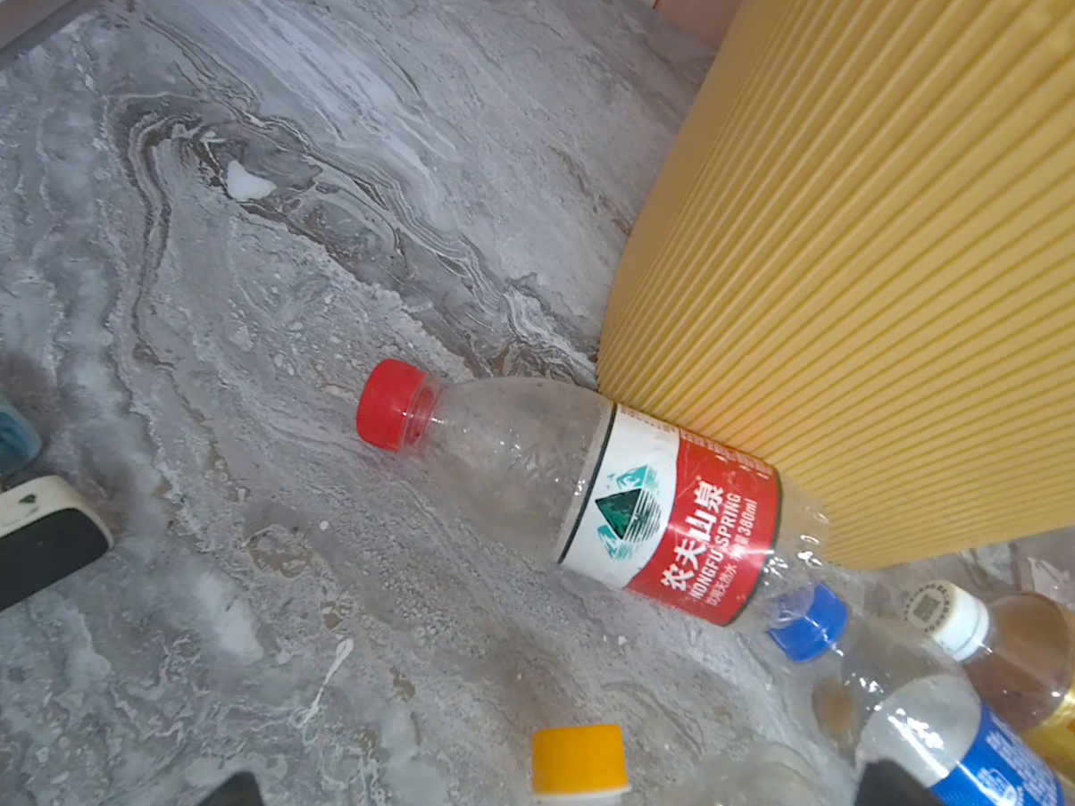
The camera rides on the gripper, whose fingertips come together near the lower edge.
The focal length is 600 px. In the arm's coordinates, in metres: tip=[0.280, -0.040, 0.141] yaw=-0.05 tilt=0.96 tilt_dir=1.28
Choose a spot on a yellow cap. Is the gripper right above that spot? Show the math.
Yellow cap: pixel (579, 759)
Spot straight below the gripper: (427, 788)
Error right in the picture: about 0.039 m
Error up in the picture: about 0.008 m
Picture right, in the arm's axes = (cos(yaw), sin(yaw)) = (cos(-0.05), sin(-0.05)) = (0.999, -0.050)
Picture up, in the arm's axes = (-sin(yaw), cos(yaw)) = (0.050, 0.999)
Move = error right * picture right + error up * picture up = 0.039 * (0.999, -0.050) + 0.008 * (0.050, 0.999) = (0.039, 0.006) m
Target = tip + move = (0.280, -0.040) + (0.039, 0.006) = (0.319, -0.034) m
Distance to move = sqrt(0.039^2 + 0.006^2) = 0.039 m
Lined up (within 0.02 m)? 0.039 >= 0.02, so no
